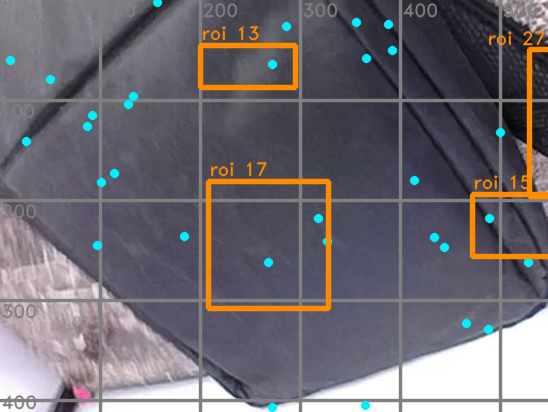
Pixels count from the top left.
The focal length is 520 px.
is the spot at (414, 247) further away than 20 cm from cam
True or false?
True
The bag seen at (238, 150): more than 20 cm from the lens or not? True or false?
True
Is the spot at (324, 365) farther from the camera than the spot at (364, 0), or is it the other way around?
spot at (324, 365)
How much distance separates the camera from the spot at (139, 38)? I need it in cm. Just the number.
23.4
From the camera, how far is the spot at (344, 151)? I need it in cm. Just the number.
25.7
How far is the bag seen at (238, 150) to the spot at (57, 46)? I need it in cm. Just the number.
10.9
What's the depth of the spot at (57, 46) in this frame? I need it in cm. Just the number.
24.4
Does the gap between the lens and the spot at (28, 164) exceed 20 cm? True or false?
True
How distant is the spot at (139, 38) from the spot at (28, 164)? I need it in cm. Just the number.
11.7
